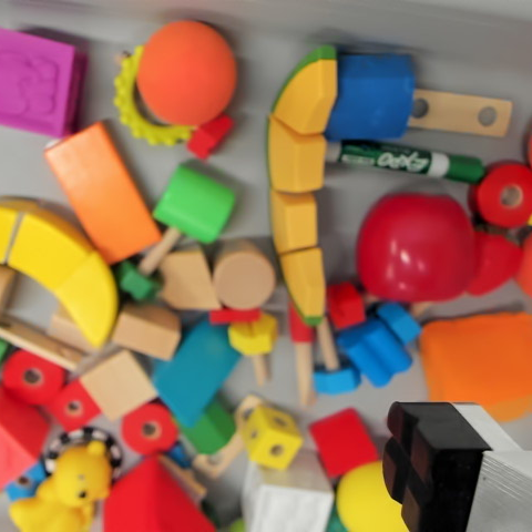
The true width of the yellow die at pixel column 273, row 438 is 0.045 m.
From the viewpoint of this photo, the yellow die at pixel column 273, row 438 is 0.430 m away.
